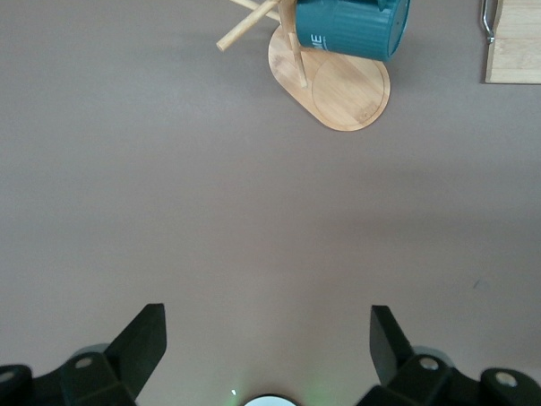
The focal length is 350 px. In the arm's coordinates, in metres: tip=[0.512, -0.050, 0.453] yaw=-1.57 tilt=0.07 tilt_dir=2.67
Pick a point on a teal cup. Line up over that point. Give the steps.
Teal cup: at (351, 15)
Spot straight below the gripper: (292, 190)
Error right in the image ≈ 0.065 m
Error up in the image ≈ 0.203 m
Image right, in the arm's axes = (cos(yaw), sin(yaw)) = (cos(-1.57), sin(-1.57)) = (0.001, -1.000)
Image up, in the arm's axes = (-sin(yaw), cos(yaw)) = (1.000, 0.001)
Move = error right · image right + error up · image up = 0.065 · (0.001, -1.000) + 0.203 · (1.000, 0.001) = (0.203, -0.065) m
Target = tip + move = (0.512, -0.050) + (0.203, -0.065) = (0.715, -0.115) m
Length of the move = √(0.203² + (-0.065)²) = 0.213 m
Lined up already (within 0.02 m)? 0.213 ≥ 0.02, so no
